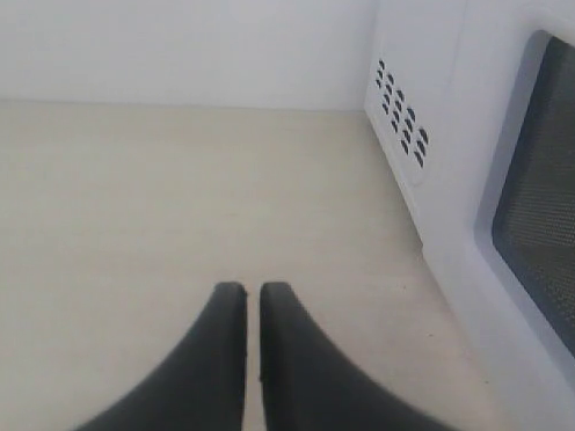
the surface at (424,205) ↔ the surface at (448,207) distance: 4.3 cm.
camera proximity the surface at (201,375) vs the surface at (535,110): The surface at (201,375).
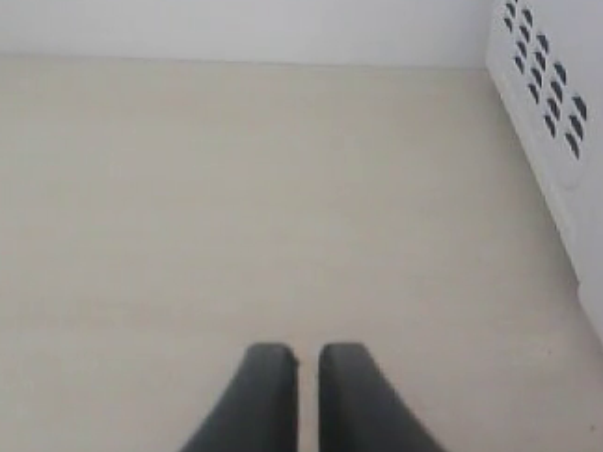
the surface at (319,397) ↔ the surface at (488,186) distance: 44.2 cm.
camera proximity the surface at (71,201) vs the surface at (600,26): The surface at (600,26).
